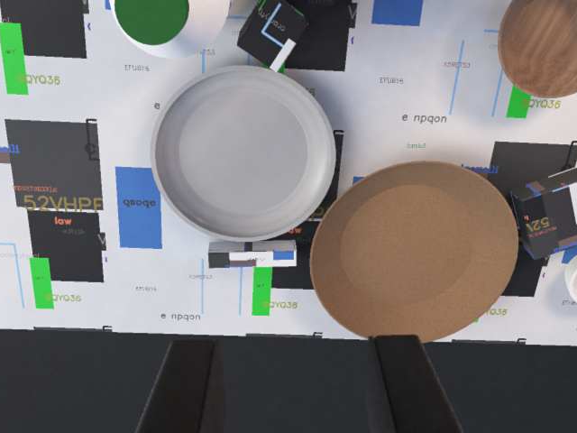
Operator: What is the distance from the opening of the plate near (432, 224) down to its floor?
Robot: 22 mm
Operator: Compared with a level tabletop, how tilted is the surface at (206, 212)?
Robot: 23 deg
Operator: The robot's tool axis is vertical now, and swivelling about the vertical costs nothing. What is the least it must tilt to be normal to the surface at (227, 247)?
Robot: 90 deg
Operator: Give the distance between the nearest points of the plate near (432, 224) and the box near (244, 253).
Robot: 11 mm
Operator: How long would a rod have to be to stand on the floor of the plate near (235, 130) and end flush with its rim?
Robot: 11 mm
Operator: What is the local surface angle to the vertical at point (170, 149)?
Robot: 68 deg
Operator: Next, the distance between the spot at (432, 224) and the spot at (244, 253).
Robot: 161 mm
